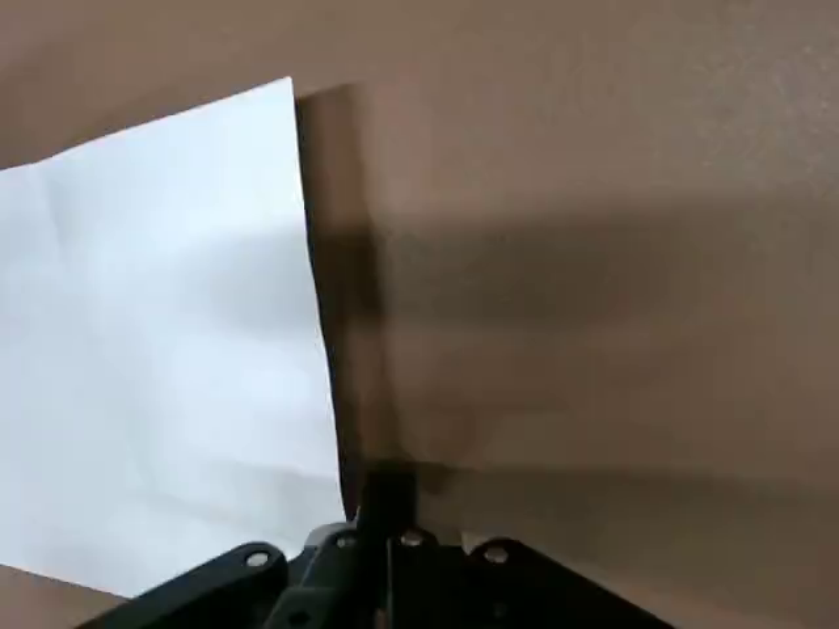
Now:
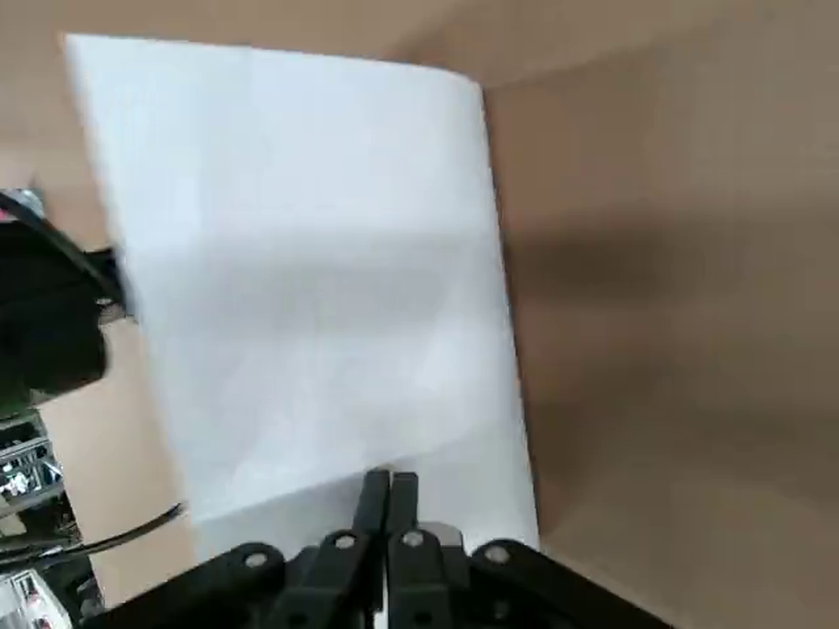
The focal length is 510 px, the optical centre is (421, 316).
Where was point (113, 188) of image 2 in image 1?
out of view
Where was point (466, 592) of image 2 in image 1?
on the gripper
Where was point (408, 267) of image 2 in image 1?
out of view
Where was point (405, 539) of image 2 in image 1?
on the gripper
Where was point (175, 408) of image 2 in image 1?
out of view
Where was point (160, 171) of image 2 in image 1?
out of view
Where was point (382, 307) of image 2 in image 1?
out of view
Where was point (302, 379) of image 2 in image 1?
out of view
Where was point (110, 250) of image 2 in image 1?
out of view
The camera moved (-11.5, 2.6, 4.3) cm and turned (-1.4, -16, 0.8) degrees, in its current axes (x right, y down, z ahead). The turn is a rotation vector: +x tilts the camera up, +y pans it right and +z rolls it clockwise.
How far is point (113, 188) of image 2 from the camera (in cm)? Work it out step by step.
Match in image 1: out of view, so can't triangulate
Depth by eye ≈ 13.0 cm
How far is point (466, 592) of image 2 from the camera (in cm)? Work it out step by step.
Match in image 1: it moves with the camera, so can't triangulate
Depth by eye ≈ 9.7 cm
